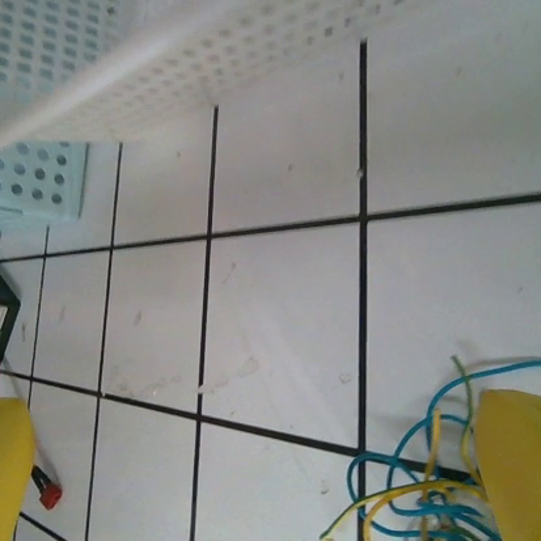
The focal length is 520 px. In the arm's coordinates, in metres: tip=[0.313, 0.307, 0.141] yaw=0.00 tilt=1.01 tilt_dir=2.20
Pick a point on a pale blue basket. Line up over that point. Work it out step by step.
Pale blue basket: pixel (28, 186)
Going straight down, the gripper lands at: (499, 401)
Gap right in the image: about -0.278 m
Gap up in the image: about 0.147 m
Image right, in the arm's axes = (cos(yaw), sin(yaw)) = (cos(0.00), sin(0.00)) = (1.000, 0.000)
Image up, in the arm's axes = (-sin(yaw), cos(yaw)) = (0.000, 1.000)
Move = gap right * image right + gap up * image up = -0.278 * (1.000, 0.000) + 0.147 * (0.000, 1.000) = (-0.278, 0.147) m
Target = tip + move = (0.313, 0.307) + (-0.278, 0.147) = (0.035, 0.454) m
Length of the move = sqrt((-0.278)^2 + 0.147^2) = 0.314 m
Lined up before moving (within 0.02 m)? 0.314 >= 0.02, so no
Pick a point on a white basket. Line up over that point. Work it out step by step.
White basket: pixel (115, 20)
Going straight down, the gripper lands at: (499, 401)
Gap right in the image: about -0.214 m
Gap up in the image: about 0.266 m
Image right, in the arm's axes = (cos(yaw), sin(yaw)) = (cos(0.00), sin(0.00)) = (1.000, 0.000)
Image up, in the arm's axes = (-sin(yaw), cos(yaw)) = (0.000, 1.000)
Move = gap right * image right + gap up * image up = -0.214 * (1.000, 0.000) + 0.266 * (0.000, 1.000) = (-0.214, 0.266) m
Target = tip + move = (0.313, 0.307) + (-0.214, 0.266) = (0.099, 0.573) m
Length of the move = sqrt((-0.214)^2 + 0.266^2) = 0.341 m
Lined up before moving (within 0.02 m)? 0.341 >= 0.02, so no
